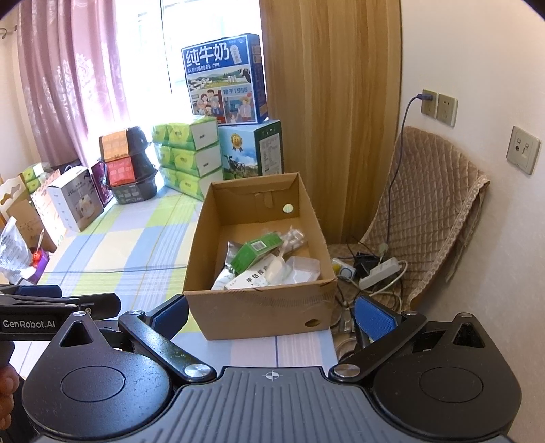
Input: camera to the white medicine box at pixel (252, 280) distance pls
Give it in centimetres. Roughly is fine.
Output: about 43 cm
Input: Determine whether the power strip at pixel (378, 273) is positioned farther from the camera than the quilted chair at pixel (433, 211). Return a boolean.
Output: true
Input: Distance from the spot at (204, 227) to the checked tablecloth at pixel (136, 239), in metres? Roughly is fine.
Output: about 0.29 m
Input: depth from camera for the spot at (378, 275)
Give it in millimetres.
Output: about 795 mm
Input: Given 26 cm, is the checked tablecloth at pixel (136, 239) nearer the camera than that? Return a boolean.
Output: false
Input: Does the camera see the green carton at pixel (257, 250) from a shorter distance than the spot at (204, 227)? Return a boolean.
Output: true
